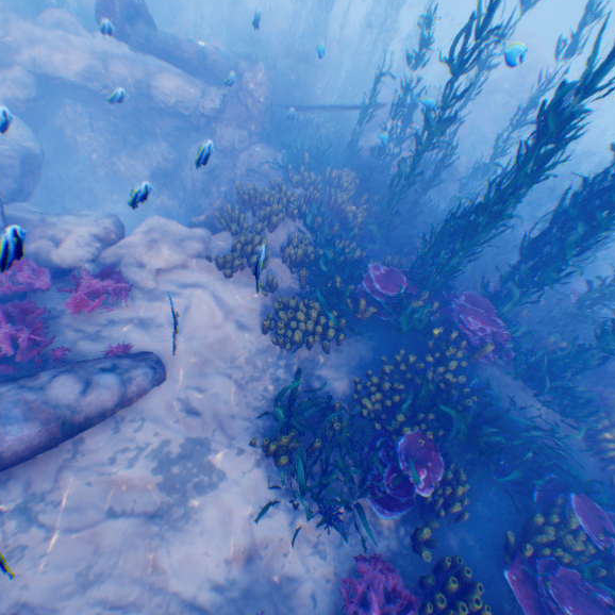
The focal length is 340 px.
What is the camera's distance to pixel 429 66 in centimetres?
3742

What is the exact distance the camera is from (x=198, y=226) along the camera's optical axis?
1052cm

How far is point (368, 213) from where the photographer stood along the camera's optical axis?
11.6 m

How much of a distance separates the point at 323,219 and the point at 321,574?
26.8ft

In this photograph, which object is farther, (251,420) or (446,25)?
(446,25)

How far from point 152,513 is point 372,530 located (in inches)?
149

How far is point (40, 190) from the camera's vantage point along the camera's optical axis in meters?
15.0

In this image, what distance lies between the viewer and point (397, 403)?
7.23 metres

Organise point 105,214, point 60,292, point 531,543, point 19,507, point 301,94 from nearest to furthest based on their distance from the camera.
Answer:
point 19,507, point 531,543, point 60,292, point 105,214, point 301,94

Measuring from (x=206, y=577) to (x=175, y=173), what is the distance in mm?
16075

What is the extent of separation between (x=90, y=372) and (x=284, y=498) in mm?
4096

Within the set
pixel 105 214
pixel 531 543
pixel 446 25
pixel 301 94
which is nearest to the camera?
pixel 531 543

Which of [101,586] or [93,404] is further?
[93,404]

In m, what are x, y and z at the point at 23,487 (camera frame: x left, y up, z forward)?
(4.28, -2.73, 4.94)

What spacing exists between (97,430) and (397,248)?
9347 mm

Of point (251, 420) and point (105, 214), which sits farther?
point (105, 214)

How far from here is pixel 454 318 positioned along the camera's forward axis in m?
8.15

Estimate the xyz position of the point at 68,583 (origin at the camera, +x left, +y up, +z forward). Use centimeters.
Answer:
(326, -377, 445)

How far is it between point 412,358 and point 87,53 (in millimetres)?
16847

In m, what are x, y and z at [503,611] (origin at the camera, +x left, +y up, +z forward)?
(-3.11, -4.82, 5.34)

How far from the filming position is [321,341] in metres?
8.09

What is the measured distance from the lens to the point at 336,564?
5.52m

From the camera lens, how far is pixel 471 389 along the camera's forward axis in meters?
7.37
